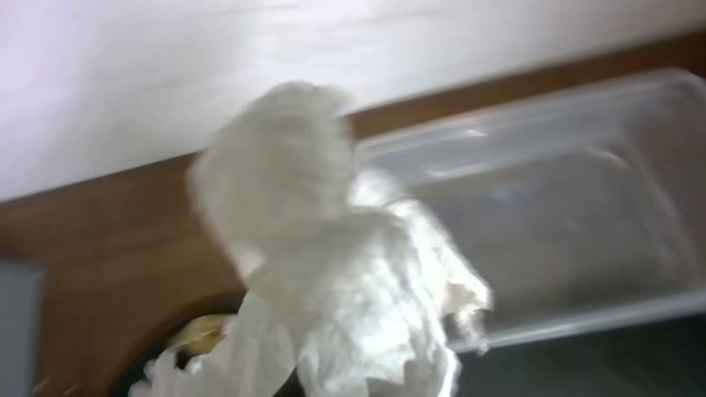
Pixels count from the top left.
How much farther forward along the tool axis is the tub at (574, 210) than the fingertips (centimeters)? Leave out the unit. 25.6
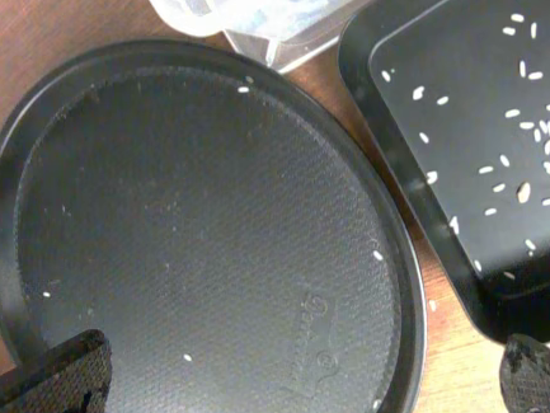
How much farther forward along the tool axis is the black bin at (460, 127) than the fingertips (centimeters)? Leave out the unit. 15.5
